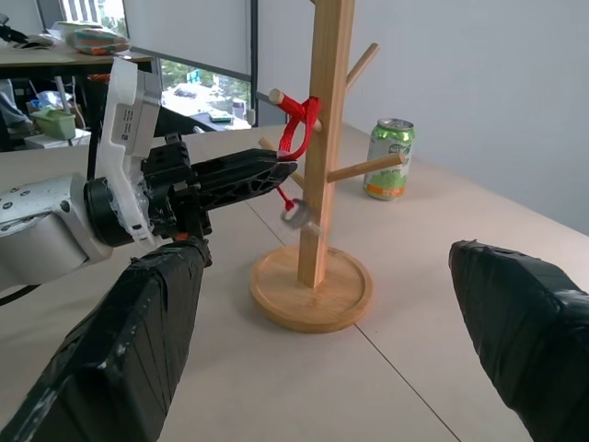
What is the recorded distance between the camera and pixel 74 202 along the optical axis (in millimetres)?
229

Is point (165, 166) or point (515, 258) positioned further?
point (165, 166)

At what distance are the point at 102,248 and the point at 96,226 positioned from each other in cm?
1.7

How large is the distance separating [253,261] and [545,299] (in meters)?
0.359

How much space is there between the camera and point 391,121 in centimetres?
55.6

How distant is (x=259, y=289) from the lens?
0.352 meters

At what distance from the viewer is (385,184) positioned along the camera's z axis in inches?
21.21

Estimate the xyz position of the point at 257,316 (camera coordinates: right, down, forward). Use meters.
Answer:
(-0.030, 0.088, 0.338)

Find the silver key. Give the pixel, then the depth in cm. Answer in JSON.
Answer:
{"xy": [294, 214], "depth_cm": 32.0}

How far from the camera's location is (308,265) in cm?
34.5

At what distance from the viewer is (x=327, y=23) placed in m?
0.257

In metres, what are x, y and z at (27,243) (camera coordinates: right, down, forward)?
(-0.158, 0.013, 0.215)

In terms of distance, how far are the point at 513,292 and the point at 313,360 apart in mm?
249

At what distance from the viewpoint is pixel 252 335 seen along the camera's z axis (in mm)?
319

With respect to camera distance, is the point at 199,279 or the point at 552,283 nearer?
the point at 552,283

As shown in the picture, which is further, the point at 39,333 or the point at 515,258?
the point at 39,333

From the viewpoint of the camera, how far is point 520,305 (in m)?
0.070

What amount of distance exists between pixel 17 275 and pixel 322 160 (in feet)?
0.736
